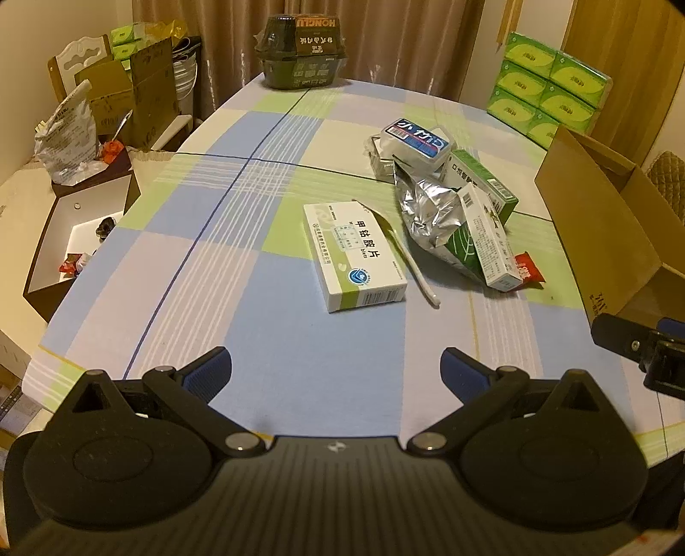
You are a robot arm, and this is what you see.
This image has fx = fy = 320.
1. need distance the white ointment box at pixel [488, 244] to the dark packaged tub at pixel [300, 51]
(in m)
0.537 meters
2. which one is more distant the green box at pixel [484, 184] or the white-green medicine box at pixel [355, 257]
the green box
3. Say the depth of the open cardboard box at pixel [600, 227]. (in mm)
294 millimeters
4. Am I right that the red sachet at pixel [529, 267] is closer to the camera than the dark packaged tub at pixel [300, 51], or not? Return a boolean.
true
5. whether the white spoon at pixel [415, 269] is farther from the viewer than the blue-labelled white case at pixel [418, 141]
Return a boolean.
false
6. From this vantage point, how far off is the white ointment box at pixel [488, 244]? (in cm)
30.1 centimeters
